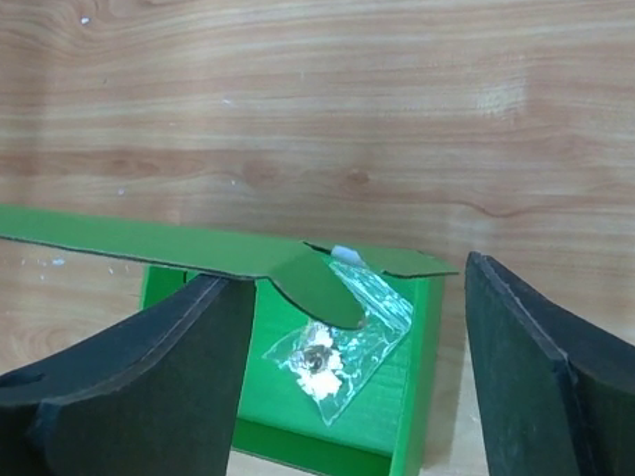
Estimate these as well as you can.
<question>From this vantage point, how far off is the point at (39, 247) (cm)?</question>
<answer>Approximately 33.5 cm.</answer>
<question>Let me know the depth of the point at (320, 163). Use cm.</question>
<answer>Approximately 26.0 cm.</answer>
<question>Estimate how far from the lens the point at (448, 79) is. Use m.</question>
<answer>Approximately 0.237 m.</answer>
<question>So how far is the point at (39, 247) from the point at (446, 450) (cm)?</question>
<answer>Approximately 24.0 cm.</answer>
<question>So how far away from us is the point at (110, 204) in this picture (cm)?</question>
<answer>Approximately 31.4 cm.</answer>
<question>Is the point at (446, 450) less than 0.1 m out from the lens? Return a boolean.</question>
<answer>False</answer>
